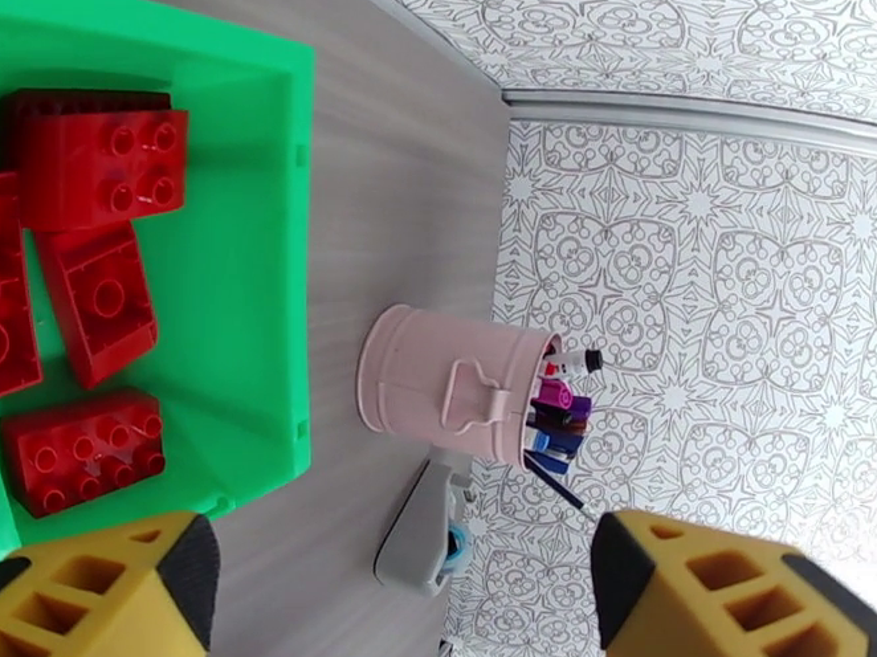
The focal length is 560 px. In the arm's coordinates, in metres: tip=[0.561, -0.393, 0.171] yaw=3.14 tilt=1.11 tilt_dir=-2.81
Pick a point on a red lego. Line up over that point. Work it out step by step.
Red lego: pixel (69, 453)
Spot straight below the gripper: (18, 387)
Offset right in the image ~ 0.006 m
Offset up in the image ~ -0.021 m
Image right, in the arm's axes = (cos(yaw), sin(yaw)) = (cos(3.14), sin(3.14)) = (-1.000, 0.002)
Image up, in the arm's axes = (-sin(yaw), cos(yaw)) = (-0.002, -1.000)
Move = offset right * image right + offset up * image up = 0.006 * (-1.000, 0.002) + (-0.021) * (-0.002, -1.000) = (-0.006, 0.021) m
New position = tip + move = (0.561, -0.393) + (-0.006, 0.021) = (0.555, -0.372) m
Distance to move = sqrt((-0.006)**2 + 0.021**2) = 0.022 m
Lined up before the move (within 0.02 m)? 0.022 >= 0.02, so no
